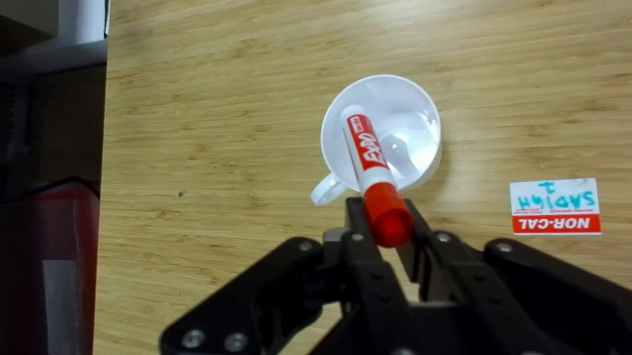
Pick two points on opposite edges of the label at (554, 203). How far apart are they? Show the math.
True span ≈ 3.9 cm
Edges: (553, 179), (556, 235)
Apparent span = √((556 − 553)² + (235 − 179)²) = 56 px
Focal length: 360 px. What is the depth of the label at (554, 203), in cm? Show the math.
Distance = focal length × true span / apparent span = 360 × 3.9 / 56 = 25.1 cm
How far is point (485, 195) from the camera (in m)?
0.274
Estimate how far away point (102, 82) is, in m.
0.663
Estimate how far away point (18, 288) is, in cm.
74.7
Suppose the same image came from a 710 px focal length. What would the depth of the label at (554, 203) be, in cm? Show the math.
Distance = focal length × true span / apparent span = 710 × 3.9 / 56 = 49.4 cm
